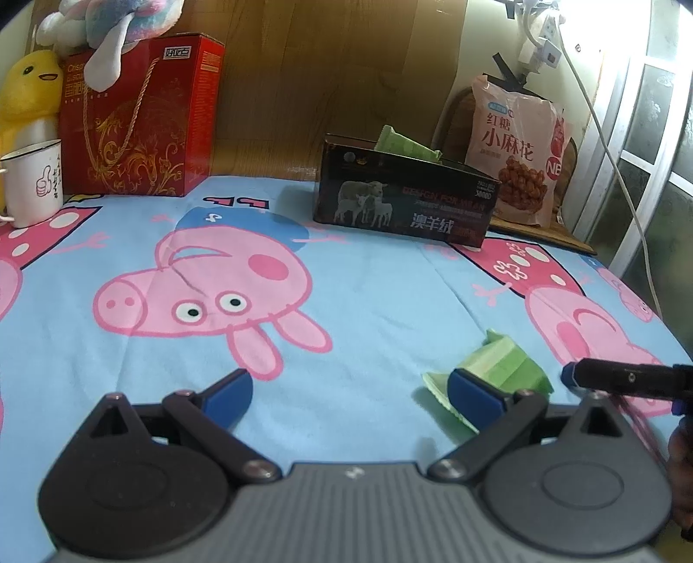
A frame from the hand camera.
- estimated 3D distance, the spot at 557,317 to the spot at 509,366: 14.9 centimetres
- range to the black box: 32.2 centimetres
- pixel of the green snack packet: 498,366
